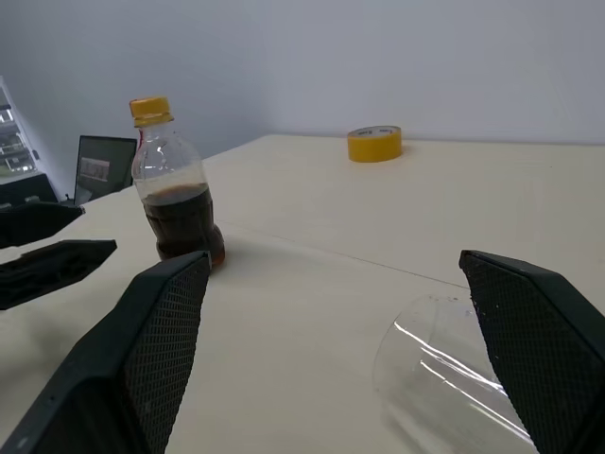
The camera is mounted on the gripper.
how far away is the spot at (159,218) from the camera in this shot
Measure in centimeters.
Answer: 31.8 cm
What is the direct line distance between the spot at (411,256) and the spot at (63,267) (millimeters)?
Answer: 268 mm
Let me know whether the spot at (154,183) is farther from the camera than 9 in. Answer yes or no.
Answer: Yes
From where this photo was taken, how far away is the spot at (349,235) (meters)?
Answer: 0.385 m
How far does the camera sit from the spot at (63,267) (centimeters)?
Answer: 24.9 cm
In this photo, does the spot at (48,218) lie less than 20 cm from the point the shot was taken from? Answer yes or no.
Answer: No
